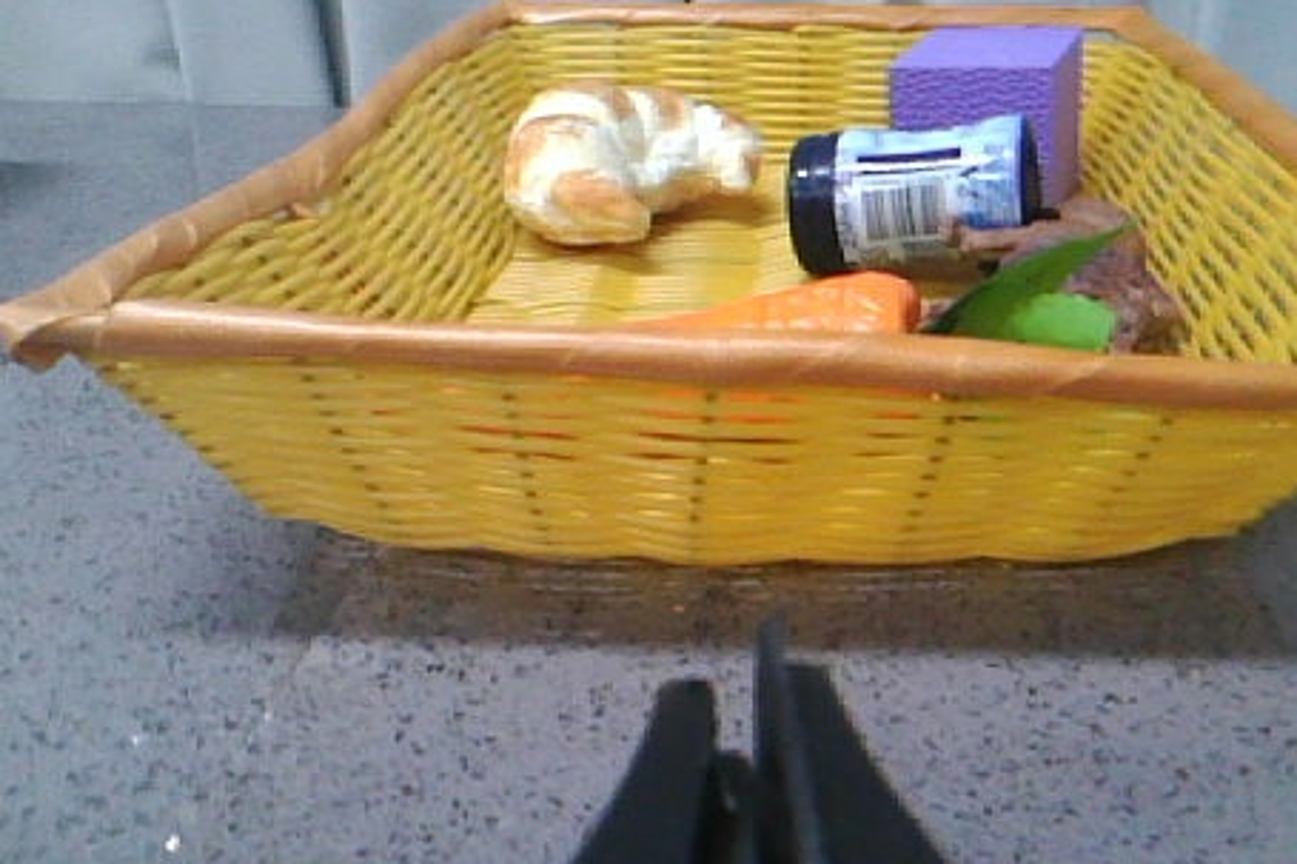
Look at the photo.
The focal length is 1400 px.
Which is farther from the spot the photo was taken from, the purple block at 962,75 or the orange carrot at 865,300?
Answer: purple block
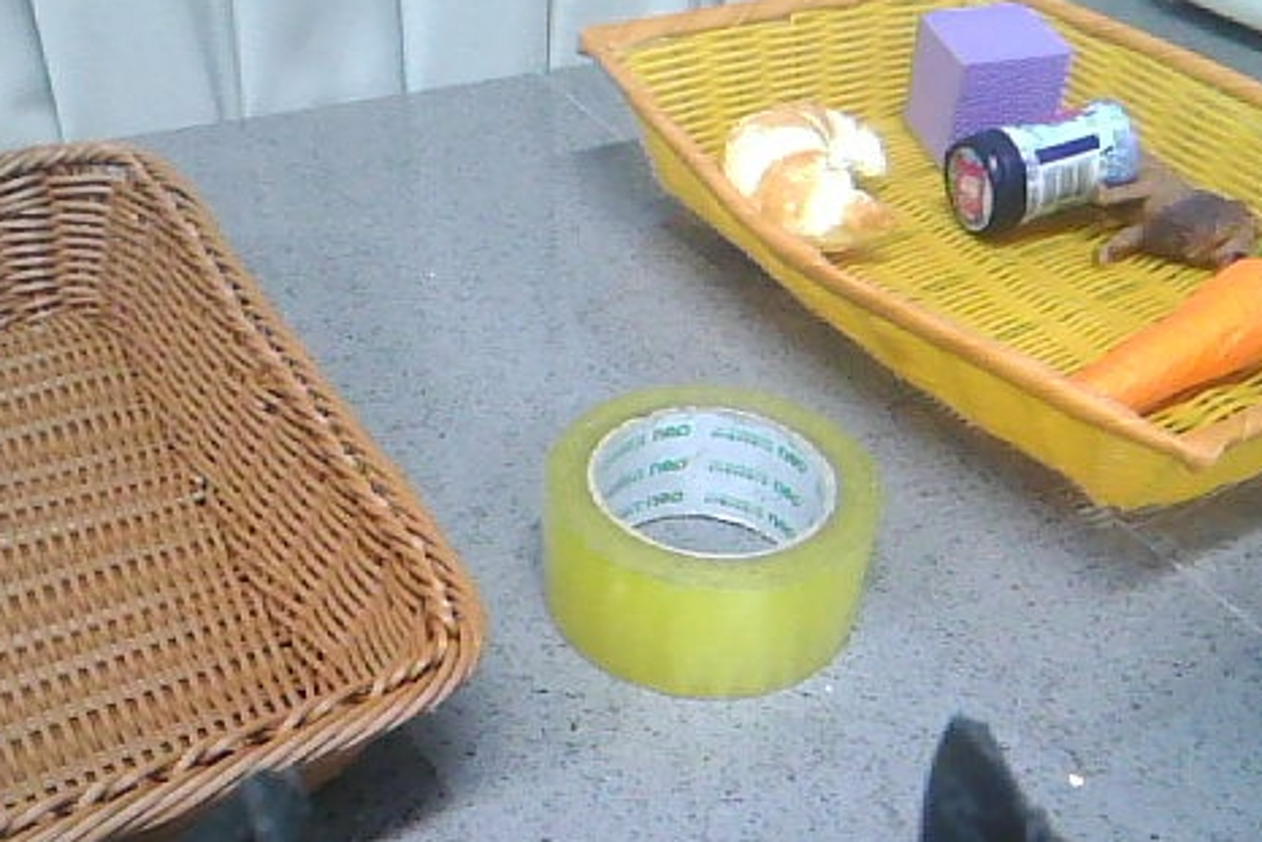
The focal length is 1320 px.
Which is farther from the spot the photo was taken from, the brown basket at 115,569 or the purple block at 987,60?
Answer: purple block
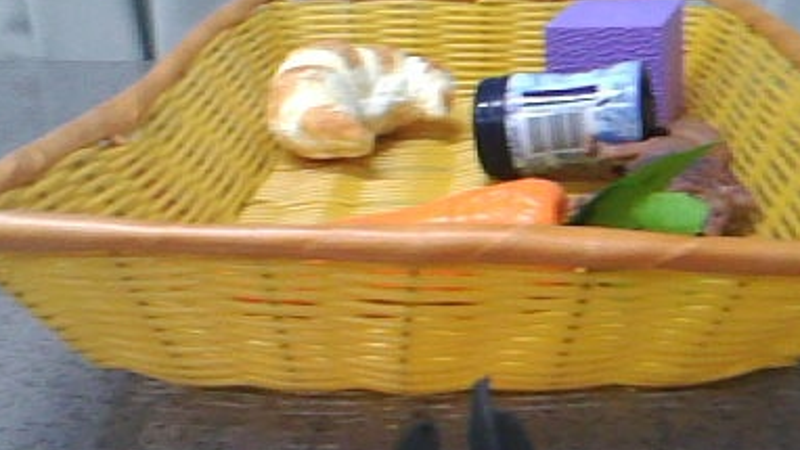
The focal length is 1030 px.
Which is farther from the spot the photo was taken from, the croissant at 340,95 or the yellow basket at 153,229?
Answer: croissant
